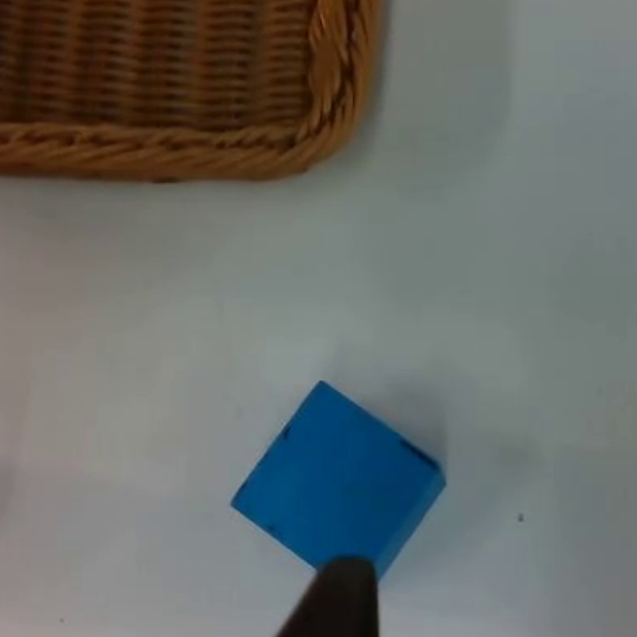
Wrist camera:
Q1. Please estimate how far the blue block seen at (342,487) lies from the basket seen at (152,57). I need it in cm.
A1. 19.7 centimeters

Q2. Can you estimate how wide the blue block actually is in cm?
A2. 5.4 centimeters

